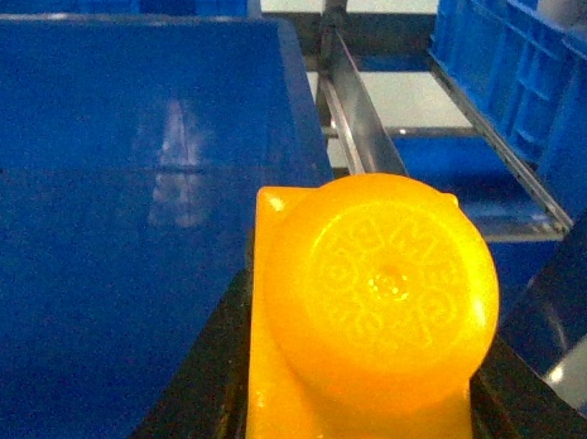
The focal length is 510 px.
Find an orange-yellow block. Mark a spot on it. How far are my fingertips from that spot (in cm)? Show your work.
Where the fingertips would meet: at (328, 291), depth: about 10.0 cm
Orange-yellow block: at (376, 298), depth: about 6.4 cm
Ahead = object depth - fingertip depth = 6.4 - 10.0 = -3.6 cm
Right of the fingertips: about 0.3 cm
Down from the fingertips: about -0.7 cm
Total distance = sqrt(ahead^2 + right^2 + down^2) = sqrt((-3.6)^2 + 0.3^2 + (-0.7)^2) = 3.7 cm
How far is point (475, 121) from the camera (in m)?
0.78
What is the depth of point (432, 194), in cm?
7.1
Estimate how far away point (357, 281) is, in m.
0.07
